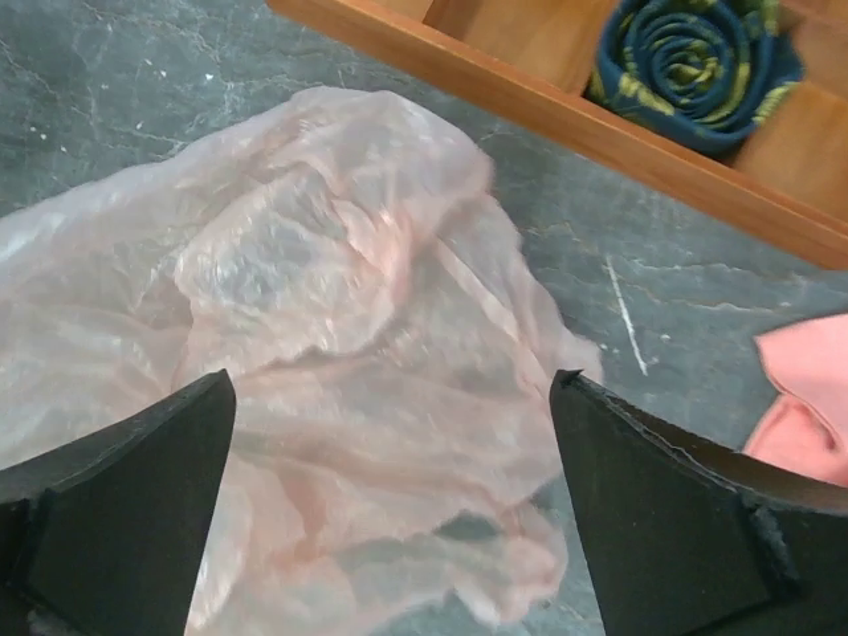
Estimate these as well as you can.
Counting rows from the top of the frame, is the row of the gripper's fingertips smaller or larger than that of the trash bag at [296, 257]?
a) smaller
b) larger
b
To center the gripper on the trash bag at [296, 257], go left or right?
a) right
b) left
b
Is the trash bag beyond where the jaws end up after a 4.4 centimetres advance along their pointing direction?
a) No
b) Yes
b
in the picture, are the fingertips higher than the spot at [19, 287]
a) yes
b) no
b
